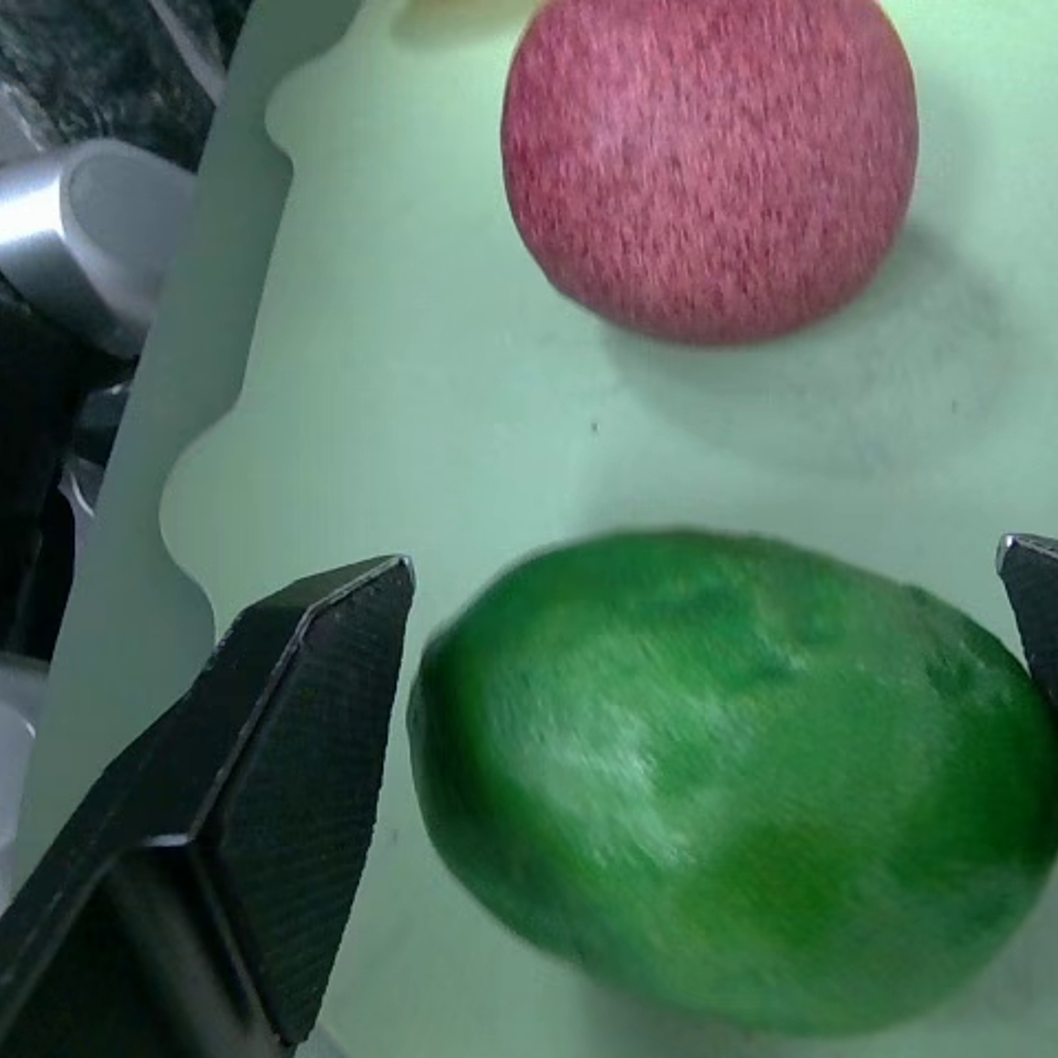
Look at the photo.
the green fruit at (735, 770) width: 0.04 metres.
